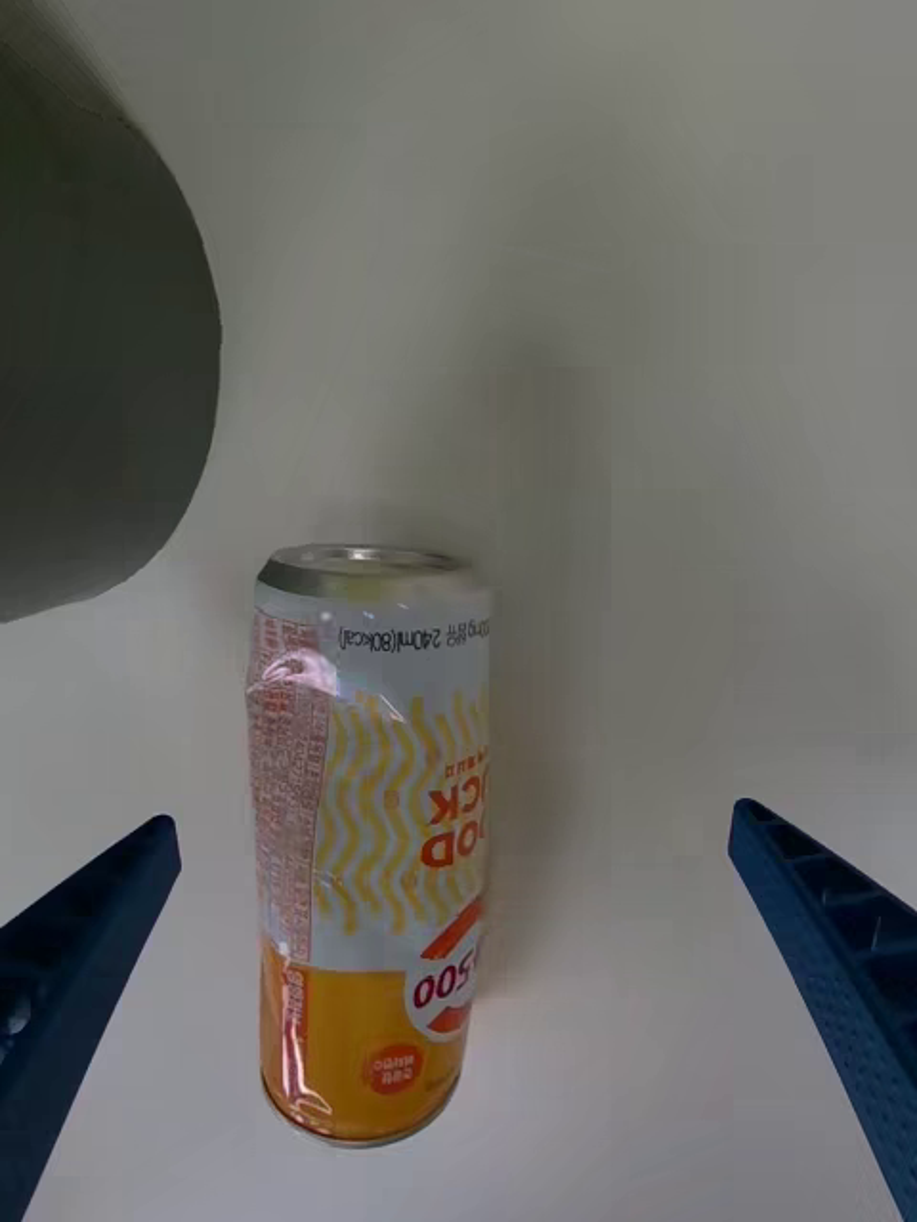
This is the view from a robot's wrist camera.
The estimate for the length of the can at pixel column 375, row 850 is 5 in.
In reality, the can at pixel column 375, row 850 is 2 in wide.
